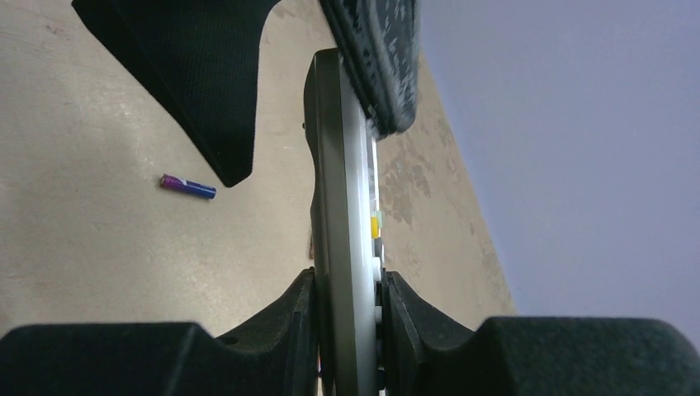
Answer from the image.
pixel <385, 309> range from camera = 11.0 centimeters.
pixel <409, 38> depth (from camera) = 9.8 centimeters.
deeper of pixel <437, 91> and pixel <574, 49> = Pixel <437, 91>.
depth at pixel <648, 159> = 59.2 centimeters.
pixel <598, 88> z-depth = 60.5 centimeters.
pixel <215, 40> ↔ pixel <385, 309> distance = 11.4 centimeters.
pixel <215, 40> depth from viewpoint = 13.3 centimeters.
